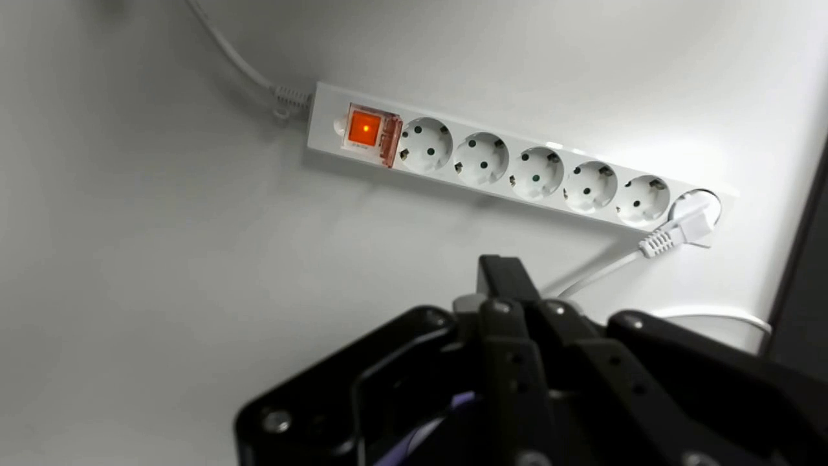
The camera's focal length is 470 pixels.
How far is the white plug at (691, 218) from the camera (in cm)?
34.9
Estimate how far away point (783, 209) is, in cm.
40.6
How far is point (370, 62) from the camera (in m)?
0.36
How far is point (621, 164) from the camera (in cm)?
35.3
